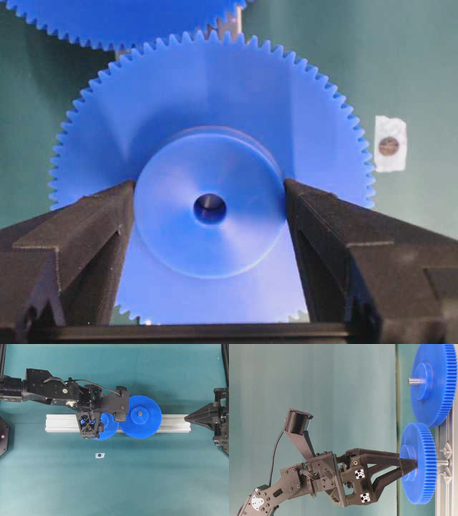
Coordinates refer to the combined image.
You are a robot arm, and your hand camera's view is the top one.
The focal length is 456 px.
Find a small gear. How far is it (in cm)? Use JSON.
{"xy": [210, 207], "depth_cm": 16.6}
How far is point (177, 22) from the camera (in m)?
0.199
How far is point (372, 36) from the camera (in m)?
0.243
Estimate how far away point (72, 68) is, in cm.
25.4
